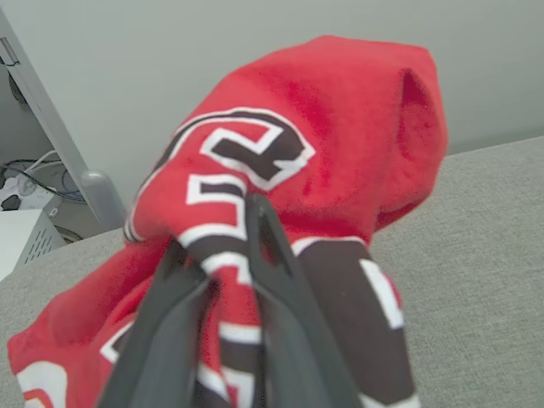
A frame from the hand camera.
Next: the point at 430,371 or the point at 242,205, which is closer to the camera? the point at 242,205
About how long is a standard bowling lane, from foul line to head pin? About 60 feet
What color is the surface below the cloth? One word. Gray
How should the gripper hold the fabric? Pinch it firmly and lift slowly so it doesn't slip or snag.
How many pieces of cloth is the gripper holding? Just one
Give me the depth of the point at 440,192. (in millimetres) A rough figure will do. 368 millimeters
